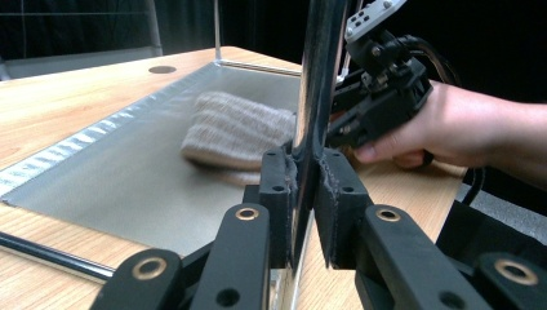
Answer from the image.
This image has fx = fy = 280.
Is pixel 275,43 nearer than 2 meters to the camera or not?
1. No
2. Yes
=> 2.
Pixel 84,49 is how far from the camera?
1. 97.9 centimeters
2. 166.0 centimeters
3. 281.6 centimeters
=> 2.
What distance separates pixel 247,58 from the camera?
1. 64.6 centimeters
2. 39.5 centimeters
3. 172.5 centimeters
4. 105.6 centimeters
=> 1.
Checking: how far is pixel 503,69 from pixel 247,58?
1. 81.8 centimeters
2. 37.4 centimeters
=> 1.
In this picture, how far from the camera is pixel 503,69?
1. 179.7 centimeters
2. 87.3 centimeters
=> 2.
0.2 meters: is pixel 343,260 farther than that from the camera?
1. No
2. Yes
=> 1.
